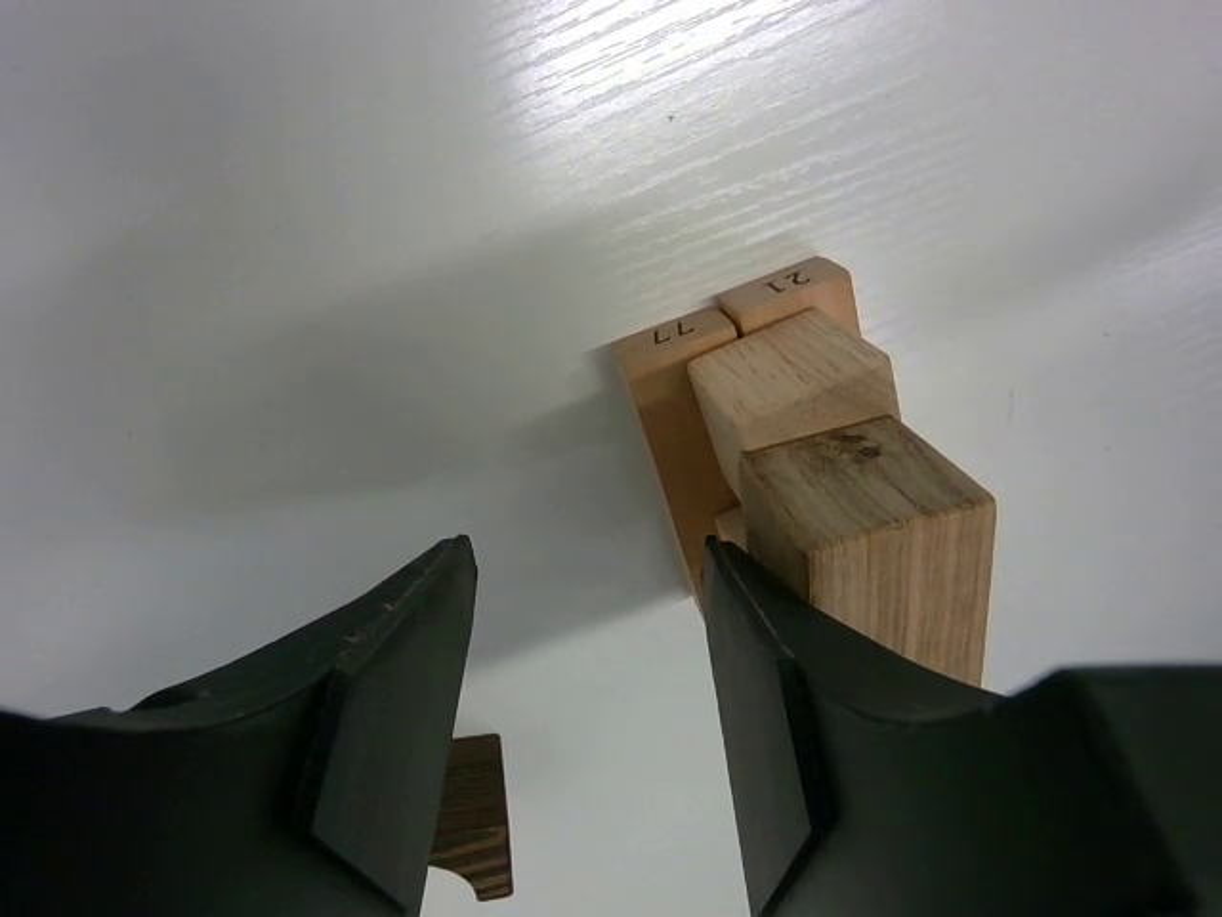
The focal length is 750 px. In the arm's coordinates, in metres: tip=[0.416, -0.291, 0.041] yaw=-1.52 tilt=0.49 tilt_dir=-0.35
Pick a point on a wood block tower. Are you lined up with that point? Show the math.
Wood block tower: pixel (821, 449)
Spot straight below the gripper: (564, 492)
Offset right in the picture: about 0.036 m
Offset up in the picture: about 0.028 m
Picture right, in the arm's axes = (cos(yaw), sin(yaw)) = (cos(-1.52), sin(-1.52)) = (0.051, -0.999)
Picture up, in the arm's axes = (-sin(yaw), cos(yaw)) = (0.999, 0.051)
Move = offset right * picture right + offset up * picture up = 0.036 * (0.051, -0.999) + 0.028 * (0.999, 0.051) = (0.030, -0.035) m
Target = tip + move = (0.416, -0.291) + (0.030, -0.035) = (0.446, -0.326) m
Length of the move = sqrt(0.030^2 + (-0.035)^2) = 0.046 m
Lined up (within 0.02 m)? 0.046 >= 0.02, so no
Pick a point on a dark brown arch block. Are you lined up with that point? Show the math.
Dark brown arch block: pixel (470, 818)
Spot straight below the gripper: (564, 492)
Offset right in the picture: about -0.029 m
Offset up in the picture: about -0.077 m
Picture right, in the arm's axes = (cos(yaw), sin(yaw)) = (cos(-1.52), sin(-1.52)) = (0.051, -0.999)
Picture up, in the arm's axes = (-sin(yaw), cos(yaw)) = (0.999, 0.051)
Move = offset right * picture right + offset up * picture up = -0.029 * (0.051, -0.999) + (-0.077) * (0.999, 0.051) = (-0.078, 0.025) m
Target = tip + move = (0.416, -0.291) + (-0.078, 0.025) = (0.338, -0.266) m
Length of the move = sqrt((-0.078)^2 + 0.025^2) = 0.082 m
Lined up (within 0.02 m)? 0.082 >= 0.02, so no
